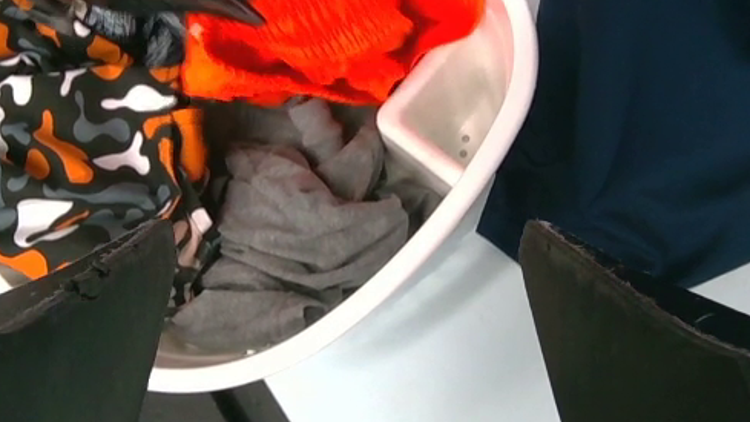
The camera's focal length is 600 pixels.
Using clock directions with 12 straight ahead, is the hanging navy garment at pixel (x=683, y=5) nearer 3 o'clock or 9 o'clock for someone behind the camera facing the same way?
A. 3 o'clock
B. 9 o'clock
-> A. 3 o'clock
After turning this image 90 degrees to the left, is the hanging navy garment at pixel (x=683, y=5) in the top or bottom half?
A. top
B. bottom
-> A. top
